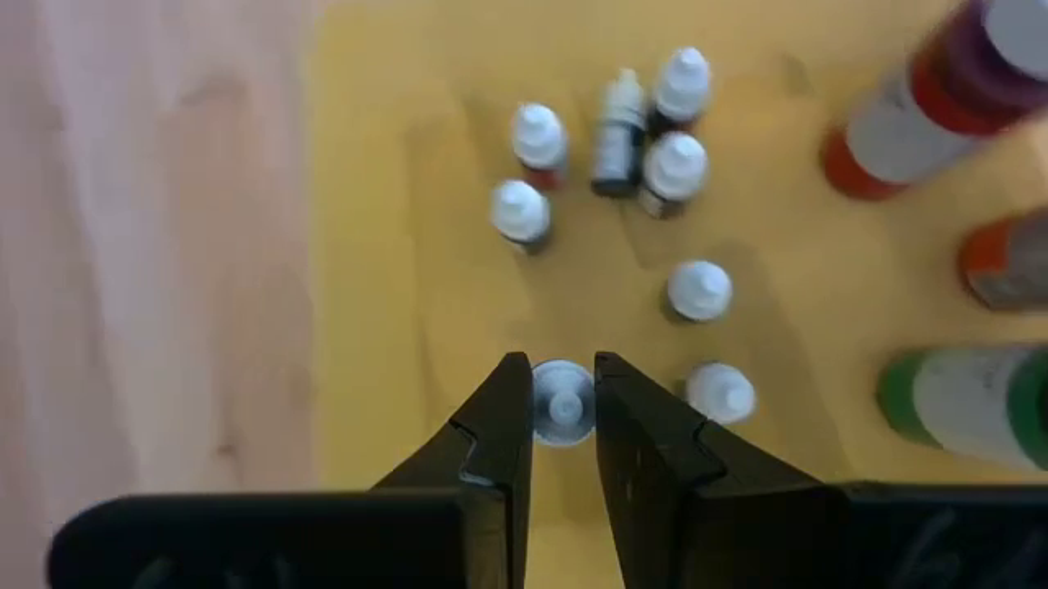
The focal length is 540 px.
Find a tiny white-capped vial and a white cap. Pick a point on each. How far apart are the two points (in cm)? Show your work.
Tiny white-capped vial: pixel (518, 203), depth ≈ 17.2 cm
White cap: pixel (722, 398), depth ≈ 15.3 cm
Difference in the image plane ≈ 8.4 cm
Depth difference = 17.2 − 15.3 = 1.9 cm
Total distance = √(difference in the image plane² + depth difference²) = √(8.4² + 1.9²) = 8.6 cm
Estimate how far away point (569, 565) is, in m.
0.19
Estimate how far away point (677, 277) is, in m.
0.17
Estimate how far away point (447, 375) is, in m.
0.21
